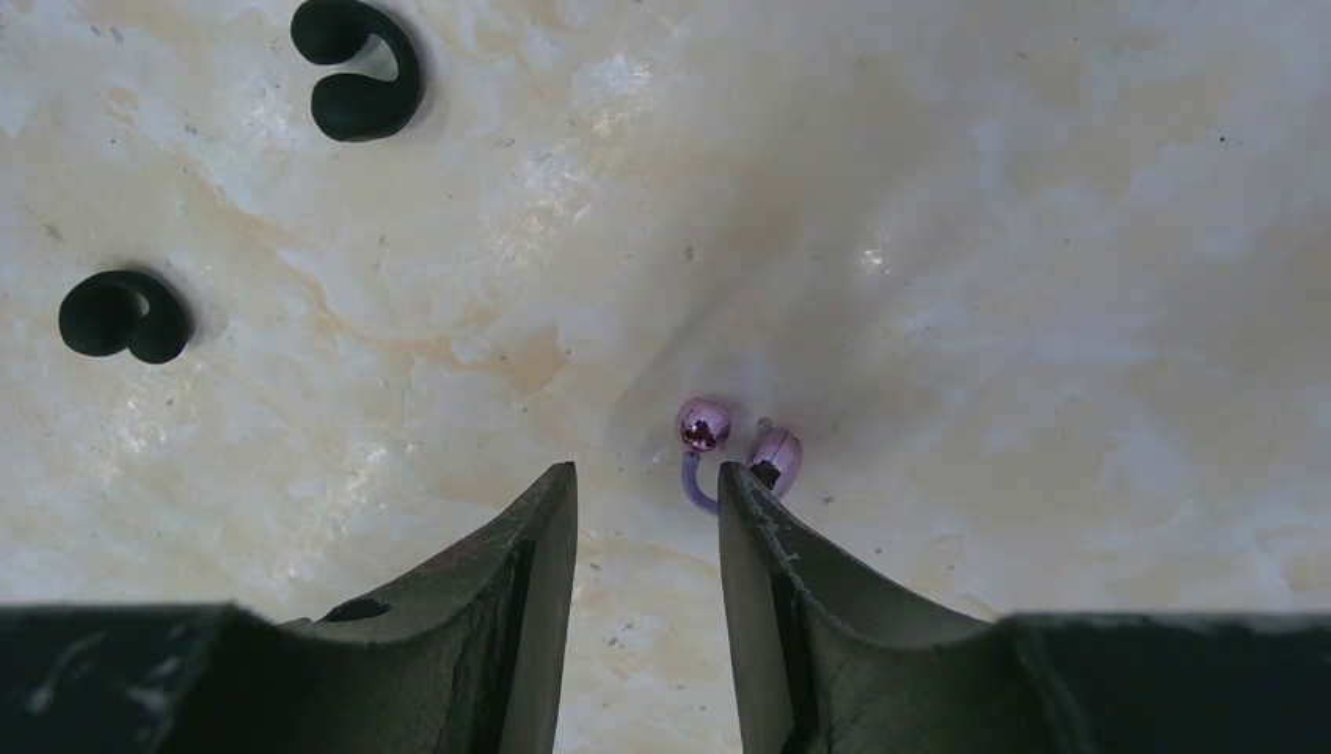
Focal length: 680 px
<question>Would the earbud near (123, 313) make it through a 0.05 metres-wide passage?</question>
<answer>yep</answer>
